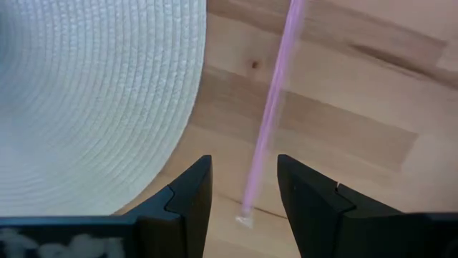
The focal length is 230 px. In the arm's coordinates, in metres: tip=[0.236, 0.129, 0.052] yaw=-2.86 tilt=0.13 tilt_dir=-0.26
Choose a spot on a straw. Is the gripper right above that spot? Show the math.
Straw: at (268, 122)
Spot straight below the gripper: (252, 128)
Offset right in the image ≈ 0.012 m
Offset up in the image ≈ 0.004 m
Image right, in the arm's axes = (cos(yaw), sin(yaw)) = (cos(-2.86), sin(-2.86)) = (-0.961, -0.278)
Image up, in the arm's axes = (-sin(yaw), cos(yaw)) = (0.278, -0.961)
Move = offset right × image right + offset up × image up = 0.012 × (-0.961, -0.278) + 0.004 × (0.278, -0.961) = (-0.010, -0.007) m
Target = tip + move = (0.236, 0.129) + (-0.010, -0.007) = (0.226, 0.122) m
Distance to move = √((-0.010)² + (-0.007)²) = 0.012 m
Lined up (within 0.02 m)? 0.012 < 0.02, so yes
